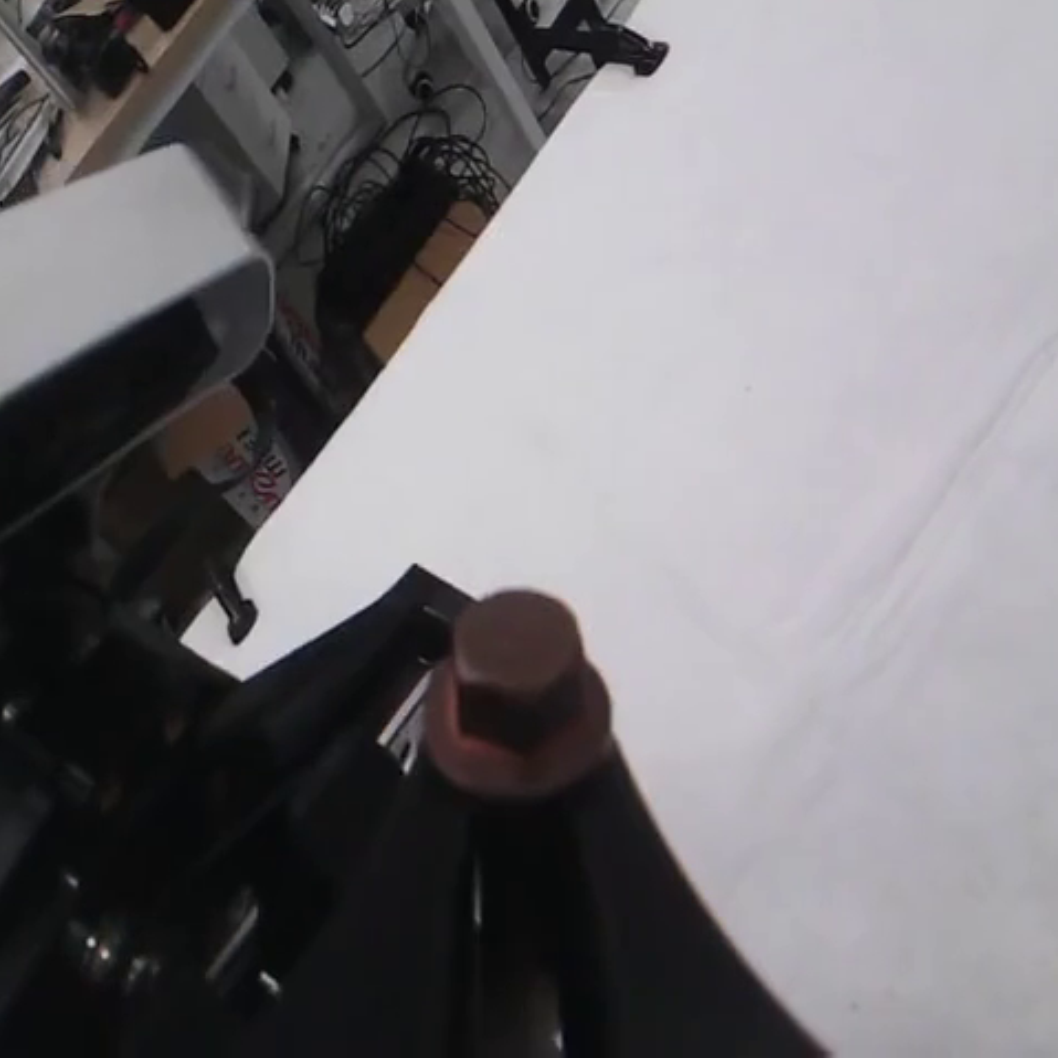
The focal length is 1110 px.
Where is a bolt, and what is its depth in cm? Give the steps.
Position in the image: (520, 665)
Opposite edges: (520, 593), (520, 752)
Span in the image = 752 - 593 = 159 px
True span ≈ 1.5 cm
Distance from the camera = focal length * true span / span in the image = 1110 * 1.5 / 159 = 10.5 cm
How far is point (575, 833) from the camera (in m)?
0.10
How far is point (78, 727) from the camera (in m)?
0.16
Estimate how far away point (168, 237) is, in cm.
15.6
